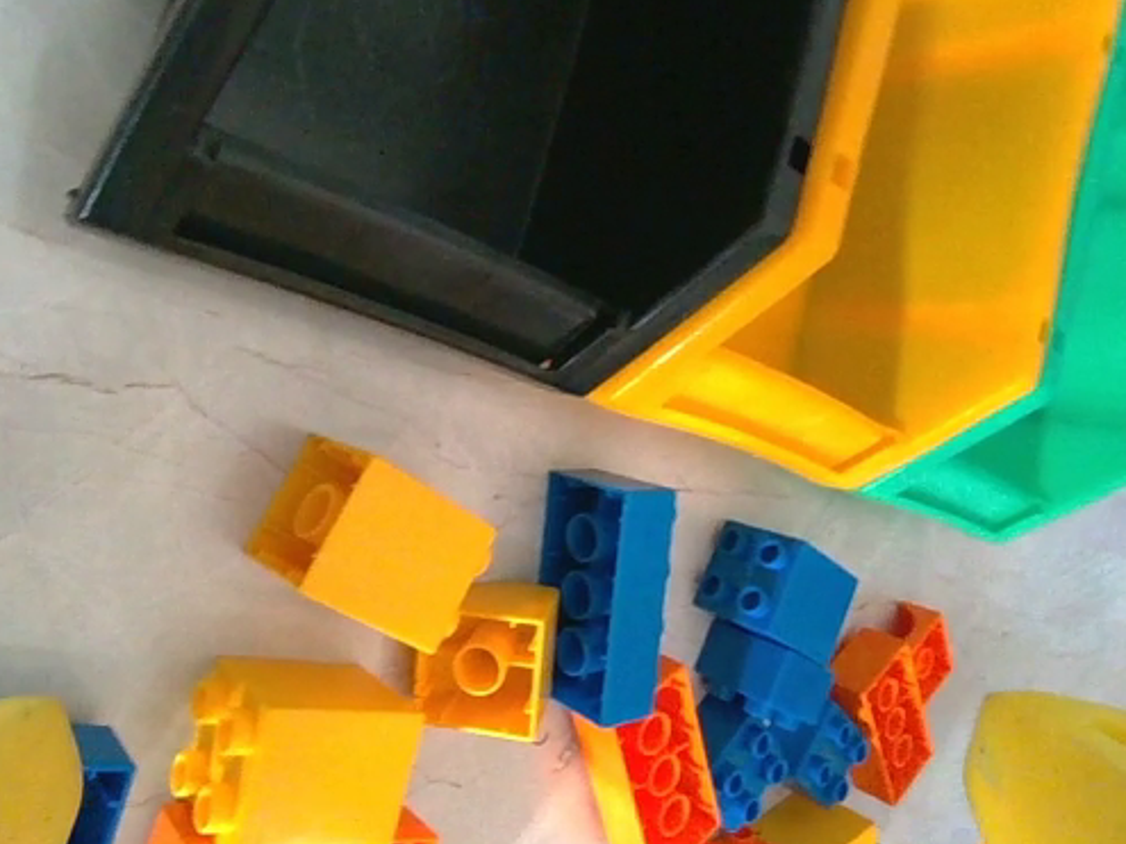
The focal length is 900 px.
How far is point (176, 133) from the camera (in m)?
0.14
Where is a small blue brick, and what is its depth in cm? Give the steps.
Pixel: (785, 685)
Edges: (702, 650), (822, 705)
Size in the image = sqrt((822 - 702)^2 + (705 - 650)^2) = 132 px
Physical size: about 4.2 cm
Depth = focal length * physical size / size in the image = 900 * 4.2 / 132 = 28.6 cm
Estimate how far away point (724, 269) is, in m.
0.19
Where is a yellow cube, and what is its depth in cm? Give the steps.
Pixel: (294, 765)
Edges: (179, 755), (411, 770)
Size in the image = sqrt((411 - 179)^2 + (770 - 755)^2) = 232 px
Physical size: about 5.0 cm
Depth = focal length * physical size / size in the image = 900 * 5.0 / 232 = 19.4 cm
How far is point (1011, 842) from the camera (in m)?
0.09
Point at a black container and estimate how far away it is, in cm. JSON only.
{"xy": [492, 103], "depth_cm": 22.5}
